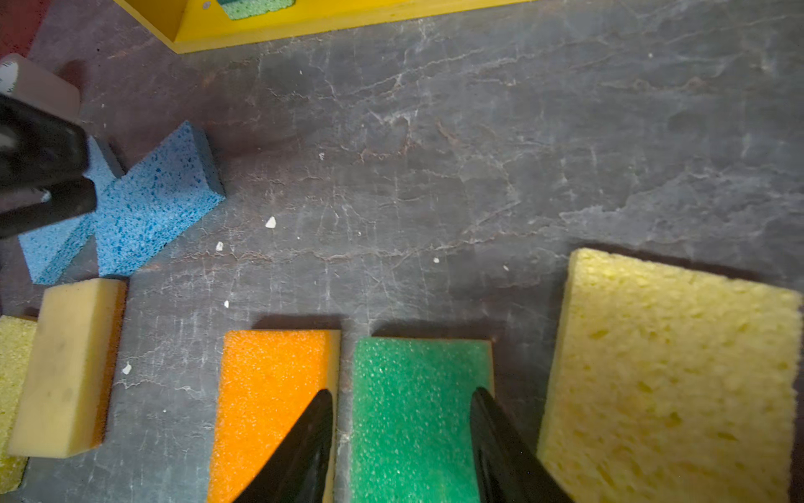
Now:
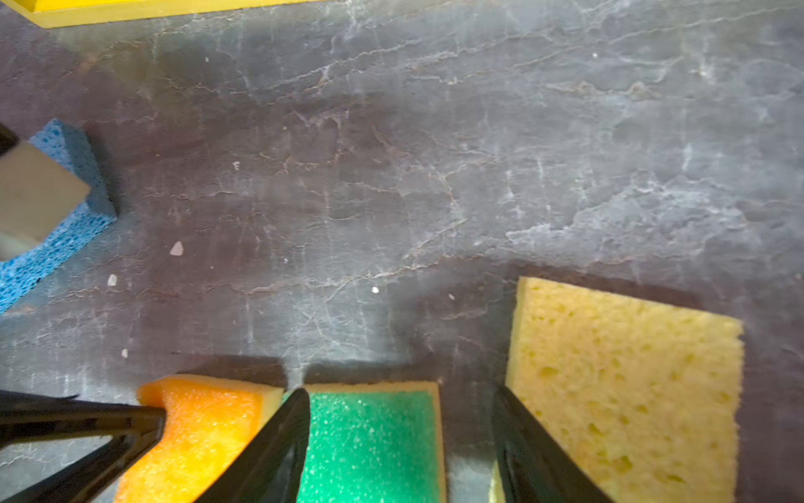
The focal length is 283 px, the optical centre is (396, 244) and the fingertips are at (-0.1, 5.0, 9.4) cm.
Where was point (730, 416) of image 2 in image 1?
[786, 383]
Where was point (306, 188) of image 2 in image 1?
[379, 174]
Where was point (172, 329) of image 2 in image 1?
[265, 286]
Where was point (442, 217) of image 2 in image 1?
[499, 199]
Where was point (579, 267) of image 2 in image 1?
[631, 245]
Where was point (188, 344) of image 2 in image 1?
[276, 299]
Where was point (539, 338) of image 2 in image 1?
[590, 301]
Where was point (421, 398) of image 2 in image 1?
[478, 347]
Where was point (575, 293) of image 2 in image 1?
[626, 263]
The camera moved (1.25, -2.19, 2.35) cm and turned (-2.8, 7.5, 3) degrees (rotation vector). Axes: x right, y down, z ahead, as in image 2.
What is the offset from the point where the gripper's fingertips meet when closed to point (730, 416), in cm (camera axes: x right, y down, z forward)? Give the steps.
Match in image 1: (786, 383)
Lens distortion: small
Corrected for the turn = (786, 383) rotated by (2.8, -7.5, -3) degrees = (694, 331)
Parallax in y = 331 - 416 = -85 px
Pixels from centre = 331 - 244 = 87 px
Depth = (focal length * move down - pixels from centre * move ahead) / parallax = (283 * (-2.19) - 87 * 2.35) / (-85) = (-619.77 - 204.45) / (-85) = -824.22 / (-85) = 9.7 cm
Right of the camera ~ 11.5 cm
Down from the camera ~ 5.6 cm
From the fingertips = (right, down, depth) - fingertips = (11.5, 5.6, 9.7) - (-0.1, 5.0, 9.4) = (11.6, 0.6, 0.3) cm
Would closing now pinch that exact spot? no
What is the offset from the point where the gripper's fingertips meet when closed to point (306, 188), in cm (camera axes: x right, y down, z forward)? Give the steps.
Match in image 1: (379, 174)
Lens distortion: small
Corrected for the turn = (379, 174) rotated by (2.8, -7.5, -3) degrees = (337, 160)
Parallax in x = 337 - 306 = 31 px
Pixels from centre = 337 - 396 = -59 px
Depth = (focal length * move right - pixels from centre * move ahead) / parallax = (283 * 1.25 - (-59) * 2.35) / 31 = (353.75 - (-138.65)) / 31 = 492.4 / 31 = 15.9 cm
Right of the camera ~ -5.0 cm
Down from the camera ~ -2.9 cm
From the fingertips = (right, down, depth) - fingertips = (-5.0, -2.9, 15.9) - (-0.1, 5.0, 9.4) = (-4.9, -7.9, 6.5) cm
Would closing now pinch that exact spot? no
